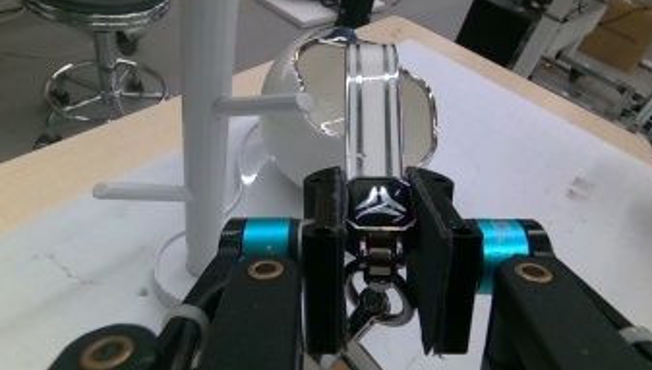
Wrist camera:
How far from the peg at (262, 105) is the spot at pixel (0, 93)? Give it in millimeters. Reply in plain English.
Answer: As the crow flies, the spot at pixel (0, 93) to the peg at (262, 105) is 1530 millimetres.
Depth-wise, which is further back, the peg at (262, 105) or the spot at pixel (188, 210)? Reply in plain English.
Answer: Of the peg at (262, 105) and the spot at pixel (188, 210), the more distant from the viewpoint is the spot at pixel (188, 210).
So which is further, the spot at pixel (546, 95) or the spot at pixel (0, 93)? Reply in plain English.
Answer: Out of the spot at pixel (546, 95) and the spot at pixel (0, 93), the one further from the camera is the spot at pixel (0, 93).
